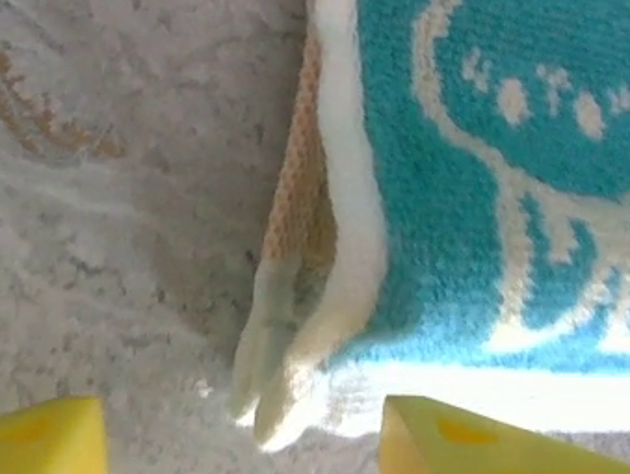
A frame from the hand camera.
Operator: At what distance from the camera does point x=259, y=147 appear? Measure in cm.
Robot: 10.1 cm, roughly.
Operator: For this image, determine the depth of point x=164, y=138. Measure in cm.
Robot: Close to 9.5 cm.
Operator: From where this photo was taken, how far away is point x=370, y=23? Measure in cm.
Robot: About 9.4 cm.
